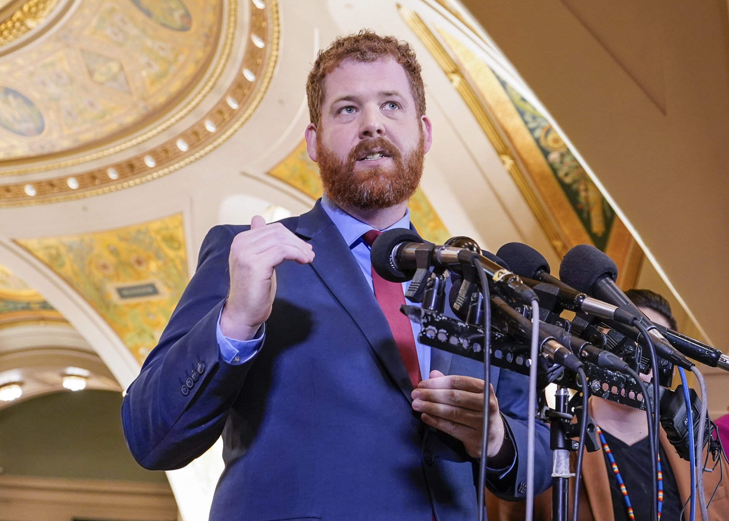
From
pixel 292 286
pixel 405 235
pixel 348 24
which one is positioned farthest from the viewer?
pixel 348 24

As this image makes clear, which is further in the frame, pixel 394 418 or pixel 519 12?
pixel 519 12

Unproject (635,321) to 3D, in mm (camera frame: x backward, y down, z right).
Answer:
(-1213, 96, 430)

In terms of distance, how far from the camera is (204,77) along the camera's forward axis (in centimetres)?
791

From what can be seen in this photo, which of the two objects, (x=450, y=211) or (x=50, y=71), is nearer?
(x=450, y=211)

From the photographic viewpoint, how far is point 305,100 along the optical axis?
740cm

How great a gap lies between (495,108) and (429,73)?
61 centimetres

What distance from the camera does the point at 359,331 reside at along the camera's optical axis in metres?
1.45

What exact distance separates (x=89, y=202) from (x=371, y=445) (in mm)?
8858

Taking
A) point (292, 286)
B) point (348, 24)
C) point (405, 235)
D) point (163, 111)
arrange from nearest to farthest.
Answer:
point (405, 235) → point (292, 286) → point (348, 24) → point (163, 111)

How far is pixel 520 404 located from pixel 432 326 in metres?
0.66

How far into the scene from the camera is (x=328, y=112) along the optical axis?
1739 millimetres

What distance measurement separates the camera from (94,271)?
33.6 feet

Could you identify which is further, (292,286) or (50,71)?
(50,71)

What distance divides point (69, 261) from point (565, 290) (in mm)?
9922

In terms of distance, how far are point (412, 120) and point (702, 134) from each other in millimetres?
2655

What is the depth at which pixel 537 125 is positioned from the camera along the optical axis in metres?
6.18

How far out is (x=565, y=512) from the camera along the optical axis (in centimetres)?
113

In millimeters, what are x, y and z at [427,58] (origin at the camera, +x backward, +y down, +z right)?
(-6162, -1625, 507)

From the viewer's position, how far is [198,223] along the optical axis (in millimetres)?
9354

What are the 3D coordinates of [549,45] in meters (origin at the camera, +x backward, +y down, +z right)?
(-3.99, -1.13, 0.97)

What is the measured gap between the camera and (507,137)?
637 cm

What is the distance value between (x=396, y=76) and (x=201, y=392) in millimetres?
854
